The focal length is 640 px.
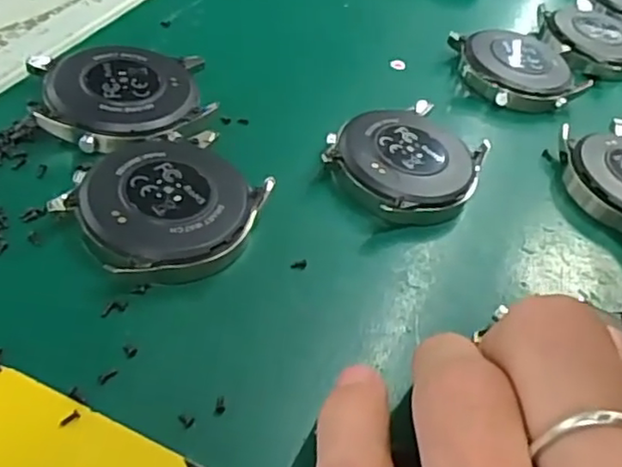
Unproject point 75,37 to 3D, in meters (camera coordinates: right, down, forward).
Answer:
(-0.083, -0.069, 0.226)

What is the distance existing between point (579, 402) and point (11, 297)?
124mm

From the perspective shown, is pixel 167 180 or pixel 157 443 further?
pixel 167 180

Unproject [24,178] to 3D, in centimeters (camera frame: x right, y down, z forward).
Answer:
(-7.9, -1.5, 17.6)

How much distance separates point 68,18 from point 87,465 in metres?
0.17

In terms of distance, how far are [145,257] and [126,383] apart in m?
0.03

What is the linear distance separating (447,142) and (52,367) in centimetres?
13.5

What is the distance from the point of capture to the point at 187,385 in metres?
0.14

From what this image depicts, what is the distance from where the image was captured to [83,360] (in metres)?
0.14

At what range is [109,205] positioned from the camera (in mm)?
163

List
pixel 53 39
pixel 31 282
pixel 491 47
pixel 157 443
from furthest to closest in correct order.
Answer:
pixel 491 47 → pixel 53 39 → pixel 31 282 → pixel 157 443

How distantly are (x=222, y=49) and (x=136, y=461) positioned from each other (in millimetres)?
159

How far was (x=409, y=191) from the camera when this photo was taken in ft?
0.62

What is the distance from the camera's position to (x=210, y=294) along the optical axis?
0.16 metres

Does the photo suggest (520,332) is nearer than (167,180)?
Yes

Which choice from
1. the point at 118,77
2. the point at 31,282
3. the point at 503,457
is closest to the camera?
the point at 503,457

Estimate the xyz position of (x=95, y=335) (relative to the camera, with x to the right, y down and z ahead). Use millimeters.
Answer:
(-50, 24, 149)

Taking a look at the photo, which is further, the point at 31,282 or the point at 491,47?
the point at 491,47

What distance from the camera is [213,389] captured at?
145 millimetres

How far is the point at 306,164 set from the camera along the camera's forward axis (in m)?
0.20

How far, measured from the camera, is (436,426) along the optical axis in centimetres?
9.6

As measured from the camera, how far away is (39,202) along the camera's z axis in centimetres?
17.1
